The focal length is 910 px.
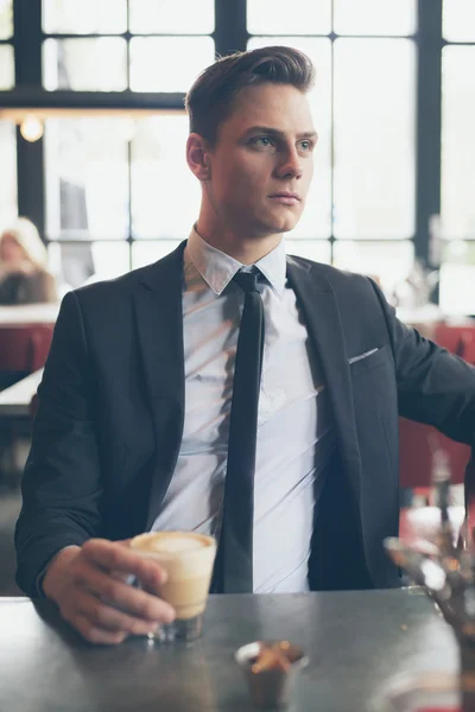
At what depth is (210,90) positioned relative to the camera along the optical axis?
173cm

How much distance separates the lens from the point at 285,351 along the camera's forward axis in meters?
1.68

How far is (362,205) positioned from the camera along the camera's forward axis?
283 inches

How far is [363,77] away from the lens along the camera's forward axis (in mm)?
7062

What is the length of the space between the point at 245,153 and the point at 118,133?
5.61 metres

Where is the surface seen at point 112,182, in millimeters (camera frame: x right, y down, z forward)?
(-976, -1356, 7094)

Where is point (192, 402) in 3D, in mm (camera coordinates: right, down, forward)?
(-79, 83, 1613)

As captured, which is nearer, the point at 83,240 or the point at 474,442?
the point at 474,442

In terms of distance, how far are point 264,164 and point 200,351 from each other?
14.1 inches

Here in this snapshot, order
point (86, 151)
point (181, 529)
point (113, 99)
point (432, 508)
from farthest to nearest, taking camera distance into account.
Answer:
point (86, 151), point (113, 99), point (432, 508), point (181, 529)

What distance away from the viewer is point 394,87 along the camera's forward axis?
7098mm

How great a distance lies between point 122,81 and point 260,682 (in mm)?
6685

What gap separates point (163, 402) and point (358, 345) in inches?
15.8

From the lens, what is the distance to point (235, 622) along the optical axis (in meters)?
1.09

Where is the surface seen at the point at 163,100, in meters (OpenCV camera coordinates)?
(-0.45, -1.54, 5.49)

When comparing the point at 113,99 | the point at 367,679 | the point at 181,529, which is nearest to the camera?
the point at 367,679

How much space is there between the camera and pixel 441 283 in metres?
7.15

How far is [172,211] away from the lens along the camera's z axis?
7062 mm

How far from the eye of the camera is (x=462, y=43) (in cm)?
716

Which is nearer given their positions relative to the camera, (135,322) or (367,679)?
(367,679)

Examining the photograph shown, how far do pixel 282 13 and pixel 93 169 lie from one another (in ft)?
6.22

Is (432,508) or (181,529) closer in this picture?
(181,529)

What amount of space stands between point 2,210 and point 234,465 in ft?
20.2
